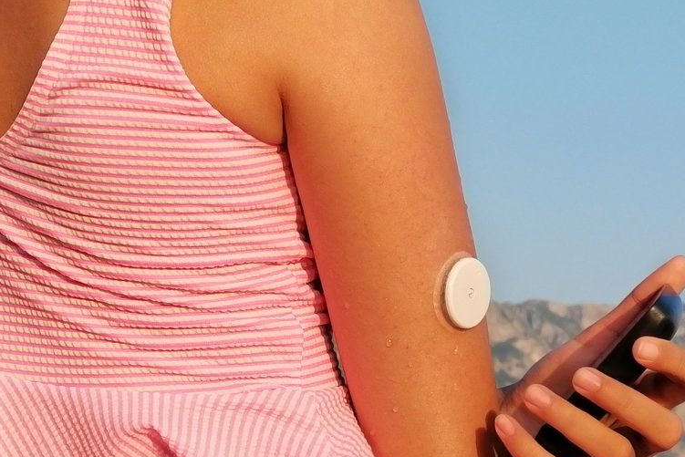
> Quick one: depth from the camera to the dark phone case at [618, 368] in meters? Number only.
1.22
